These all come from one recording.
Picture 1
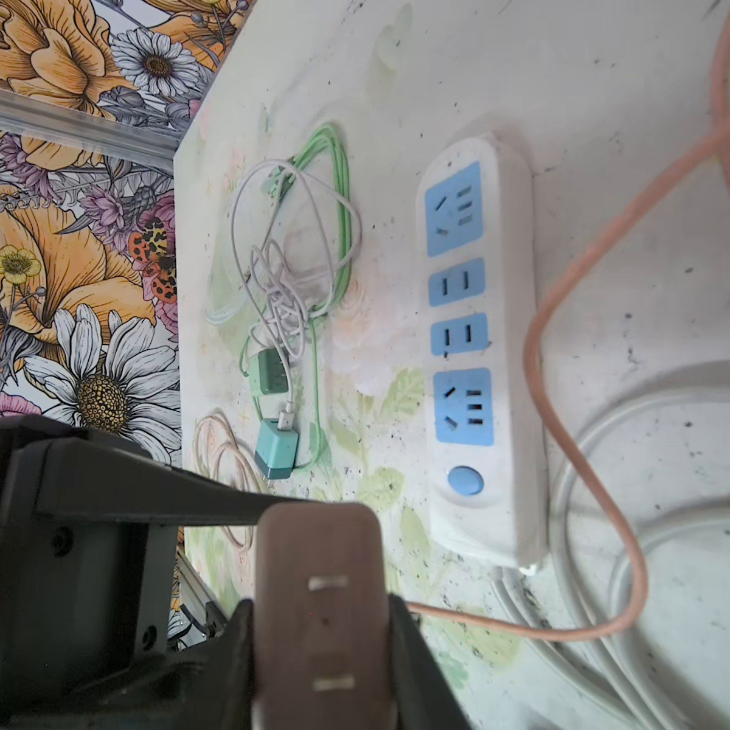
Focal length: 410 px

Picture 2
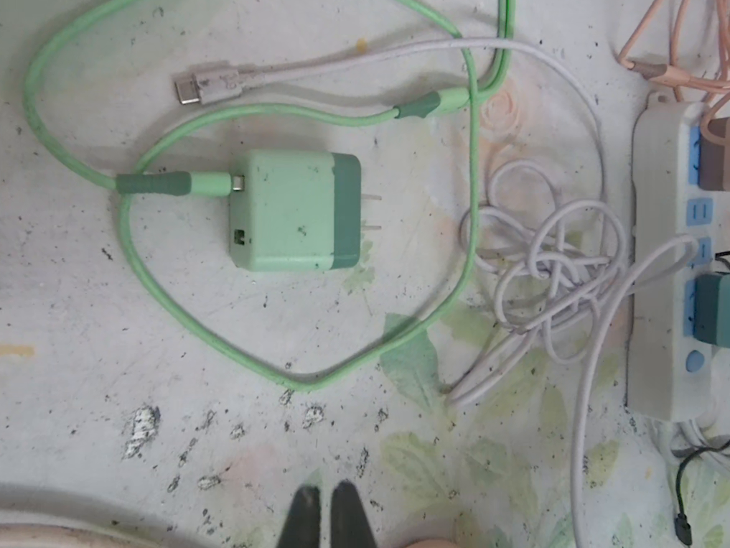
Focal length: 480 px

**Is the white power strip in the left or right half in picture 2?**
right

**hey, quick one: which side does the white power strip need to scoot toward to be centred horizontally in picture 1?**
left

